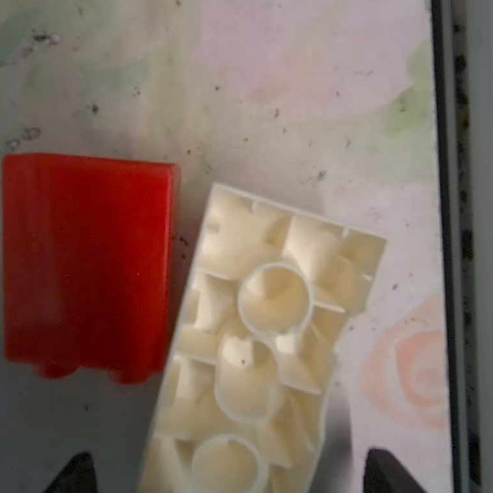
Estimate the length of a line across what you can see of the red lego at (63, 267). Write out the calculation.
True size: about 3.0 cm
Opposite edges: (3, 263), (168, 274)
Apparent size = sqrt((168 - 3)^2 + (274 - 263)^2) = 165 px
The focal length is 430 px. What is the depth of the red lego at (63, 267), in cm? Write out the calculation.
Distance = focal length * true size / apparent size = 430 * 3.0 / 165 = 7.8 cm
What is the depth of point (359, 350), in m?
0.100
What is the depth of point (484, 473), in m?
0.107
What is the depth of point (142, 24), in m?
0.090
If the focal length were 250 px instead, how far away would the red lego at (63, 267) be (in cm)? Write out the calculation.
Distance = focal length * true size / apparent size = 250 * 3.0 / 165 = 4.5 cm
